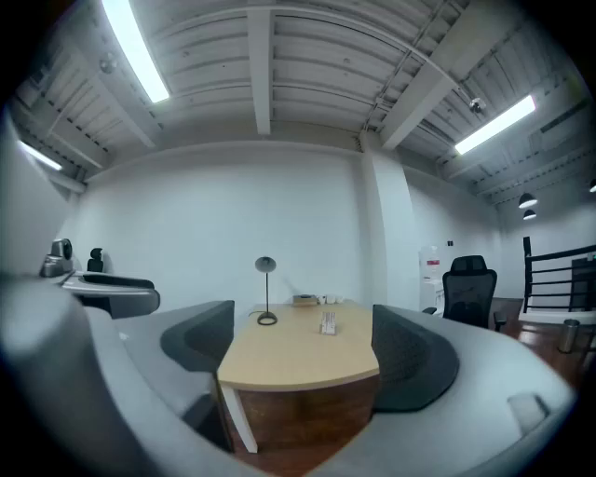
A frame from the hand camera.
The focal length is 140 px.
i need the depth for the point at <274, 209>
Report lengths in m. about 1.46 meters
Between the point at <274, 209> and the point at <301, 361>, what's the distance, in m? about 1.31 meters
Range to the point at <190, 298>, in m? about 1.20 meters
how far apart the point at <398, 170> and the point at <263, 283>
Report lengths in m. about 2.09 meters
